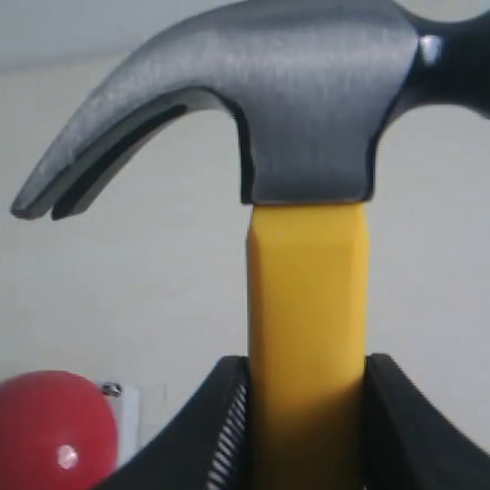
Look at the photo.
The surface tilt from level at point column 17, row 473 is 26°.
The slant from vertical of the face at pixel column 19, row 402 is 66°.
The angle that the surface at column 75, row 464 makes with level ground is 49°.
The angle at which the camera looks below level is 65°.
